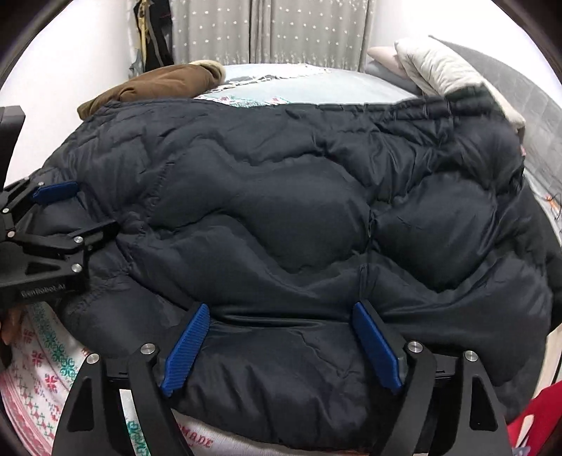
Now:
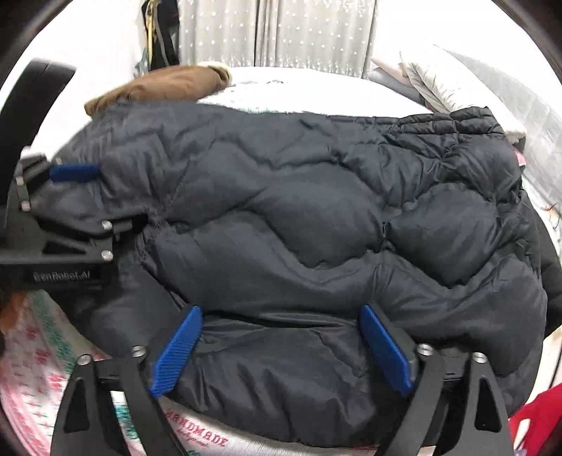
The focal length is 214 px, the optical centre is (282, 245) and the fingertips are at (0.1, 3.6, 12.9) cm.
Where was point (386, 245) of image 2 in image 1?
[372, 245]
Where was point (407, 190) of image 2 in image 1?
[398, 183]
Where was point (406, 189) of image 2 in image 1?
[397, 181]
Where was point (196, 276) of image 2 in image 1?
[179, 281]
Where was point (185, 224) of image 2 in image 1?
[168, 229]
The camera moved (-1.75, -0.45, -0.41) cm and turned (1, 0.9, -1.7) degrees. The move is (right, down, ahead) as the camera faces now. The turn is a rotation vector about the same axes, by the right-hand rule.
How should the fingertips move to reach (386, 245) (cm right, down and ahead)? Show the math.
Same point in image 1: (372, 245)
Lens distortion: too large to triangulate
Depth ≈ 12.8 cm
Right of the camera ≈ 6.8 cm
Down from the camera ≈ 0.0 cm
Offset = (right, down, depth) − fingertips = (6.8, 0.0, 12.8) − (0.1, 3.6, 12.9) = (6.7, -3.6, -0.1) cm
If I closed now, would that point be between the fingertips? no
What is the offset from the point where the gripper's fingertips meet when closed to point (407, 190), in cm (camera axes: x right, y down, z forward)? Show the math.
Same point in image 1: (398, 183)
Lens distortion: too large to triangulate
Depth ≈ 13.4 cm
Right of the camera ≈ 9.2 cm
Down from the camera ≈ -4.0 cm
Offset = (right, down, depth) − fingertips = (9.2, -4.0, 13.4) − (0.1, 3.6, 12.9) = (9.1, -7.6, 0.5) cm
If I closed now, would that point be between the fingertips? no
